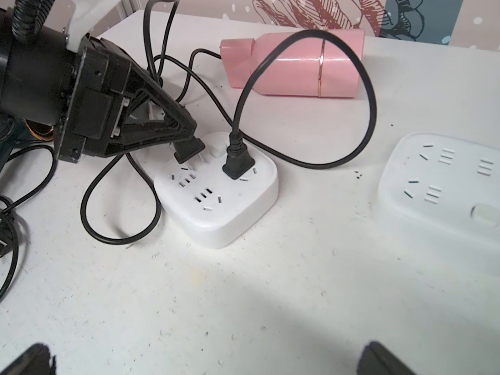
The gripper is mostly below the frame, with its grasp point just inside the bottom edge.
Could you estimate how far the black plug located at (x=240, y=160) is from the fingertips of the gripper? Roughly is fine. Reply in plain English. The black plug located at (x=240, y=160) lies roughly 8 in from the fingertips.
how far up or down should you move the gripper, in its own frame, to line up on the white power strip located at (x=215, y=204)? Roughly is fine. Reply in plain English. The TCP, moving up or down in the tool frame to center on the white power strip located at (x=215, y=204), needs to go 2 in down.
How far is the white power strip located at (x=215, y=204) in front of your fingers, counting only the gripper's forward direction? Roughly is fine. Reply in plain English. The approach-axis offset between the TCP and the white power strip located at (x=215, y=204) is 6 in.
